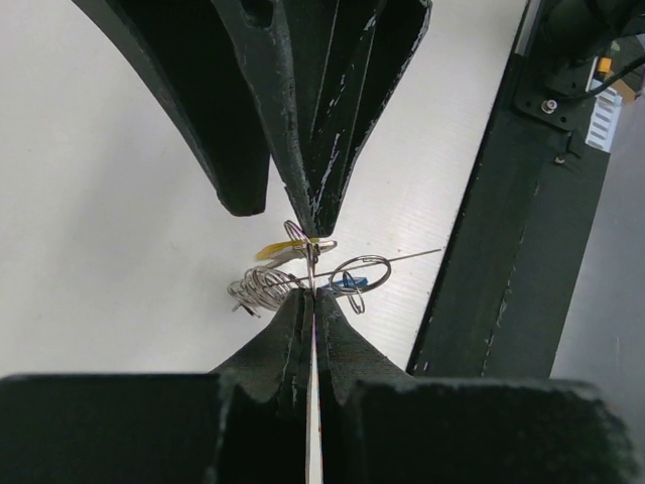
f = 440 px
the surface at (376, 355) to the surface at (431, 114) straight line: 376 mm
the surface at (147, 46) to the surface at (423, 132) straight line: 336 mm
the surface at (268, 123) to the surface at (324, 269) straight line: 278 mm
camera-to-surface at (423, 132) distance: 419 mm
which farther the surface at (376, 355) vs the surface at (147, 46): The surface at (147, 46)
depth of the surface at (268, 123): 120 mm
